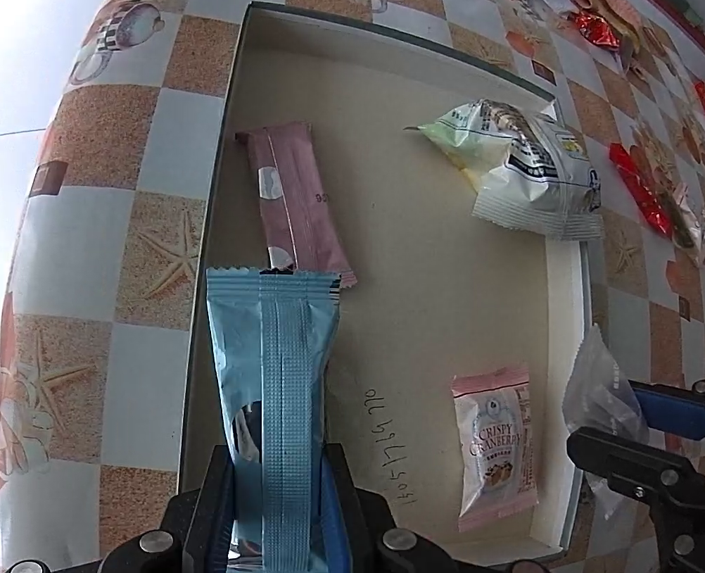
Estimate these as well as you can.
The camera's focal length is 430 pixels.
Query: The surface at (392,70) or the blue wrapper at (276,391), which one's closer?
Result: blue wrapper at (276,391)
Query: What's the distance from my viewpoint to the surface at (6,156), in meters? No need to be exact. Leave out the unit.
Result: 0.62
Query: How far do you reckon the surface at (176,382) is from the blue wrapper at (276,391), in meters? No need to be exact. Leave out the unit.
Result: 0.09
Query: How far would I have to move to get from the surface at (91,473) to the surface at (73,472) in a straight line, in meters? No need to be exact. Leave out the unit.
Result: 0.01
Query: If I'm looking through this camera, how far away is the surface at (176,382), in meters? No need to be exact. Leave out the unit.
Result: 0.17
Query: Estimate how far from the lens the surface at (542,147) is. (in meters) No need to be exact. Leave out the unit.
Result: 0.19
